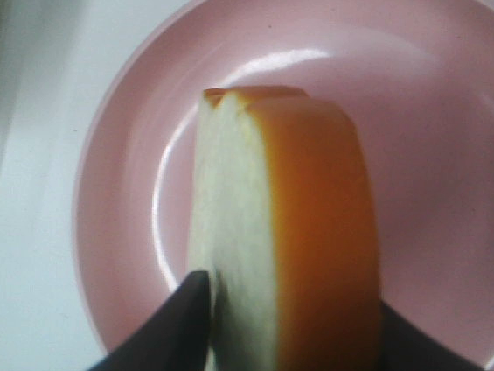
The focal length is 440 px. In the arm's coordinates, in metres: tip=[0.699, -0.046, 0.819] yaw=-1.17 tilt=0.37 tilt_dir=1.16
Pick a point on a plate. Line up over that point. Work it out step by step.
Plate: at (432, 70)
Where the gripper would land: (259, 299)
Error right in the picture ≈ 0.050 m
Error up in the picture ≈ 0.070 m
Picture right, in the arm's axes = (cos(yaw), sin(yaw)) = (cos(-1.17), sin(-1.17)) = (0.390, -0.921)
Picture up, in the arm's axes = (-sin(yaw), cos(yaw)) = (0.921, 0.390)
Move = error right × picture right + error up × picture up = 0.050 × (0.390, -0.921) + 0.070 × (0.921, 0.390) = (0.084, -0.019) m
Goal = tip + move = (0.699, -0.046) + (0.084, -0.019) = (0.783, -0.065) m
Length of the move = √(0.084² + (-0.019)²) = 0.086 m
Lined up before the move (within 0.02 m)? 0.086 ≥ 0.02, so no
